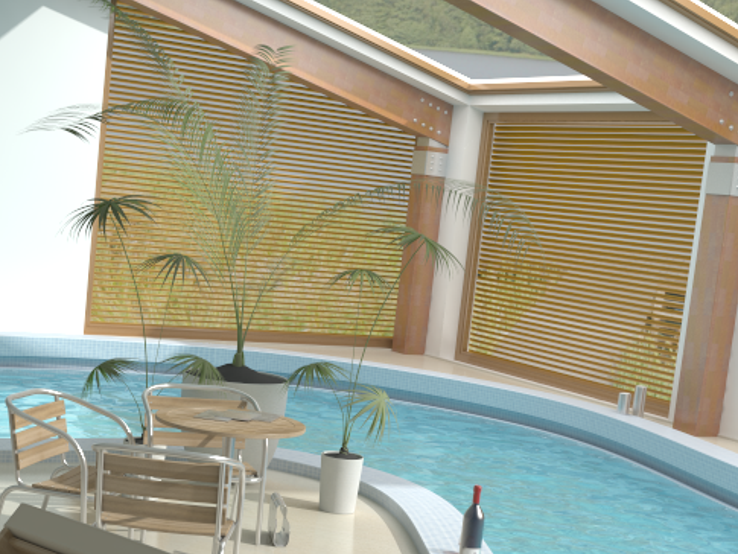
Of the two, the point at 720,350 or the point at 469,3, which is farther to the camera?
the point at 720,350

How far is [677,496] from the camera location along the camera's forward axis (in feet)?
35.1

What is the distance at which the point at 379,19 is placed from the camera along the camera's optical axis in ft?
71.4

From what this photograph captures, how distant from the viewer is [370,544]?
23.2 ft

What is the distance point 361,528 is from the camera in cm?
739

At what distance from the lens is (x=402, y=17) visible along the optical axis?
854 inches

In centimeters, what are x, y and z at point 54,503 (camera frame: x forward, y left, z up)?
(720, 171, -122)

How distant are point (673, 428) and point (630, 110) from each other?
3.50 meters

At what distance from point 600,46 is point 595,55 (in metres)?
0.09

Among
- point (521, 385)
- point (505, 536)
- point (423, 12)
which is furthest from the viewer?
point (423, 12)

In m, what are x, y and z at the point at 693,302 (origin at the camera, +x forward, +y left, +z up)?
(12.48, -2.97, -0.24)

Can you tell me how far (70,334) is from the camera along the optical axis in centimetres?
1425

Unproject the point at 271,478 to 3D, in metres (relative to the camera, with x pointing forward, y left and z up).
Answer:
(8.45, 0.62, -1.27)

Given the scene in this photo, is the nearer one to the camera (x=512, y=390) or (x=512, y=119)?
(x=512, y=390)

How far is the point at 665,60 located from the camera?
1165 cm

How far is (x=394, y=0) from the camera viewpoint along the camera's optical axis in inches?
855

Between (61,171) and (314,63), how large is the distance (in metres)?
3.14

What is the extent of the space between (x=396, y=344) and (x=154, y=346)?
11.8ft

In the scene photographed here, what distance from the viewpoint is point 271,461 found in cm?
874

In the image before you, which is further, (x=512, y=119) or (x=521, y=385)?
(x=512, y=119)

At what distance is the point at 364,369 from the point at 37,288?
143 inches

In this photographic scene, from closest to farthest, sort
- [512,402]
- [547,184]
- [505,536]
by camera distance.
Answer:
[505,536] < [512,402] < [547,184]

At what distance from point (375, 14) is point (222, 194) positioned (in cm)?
1446
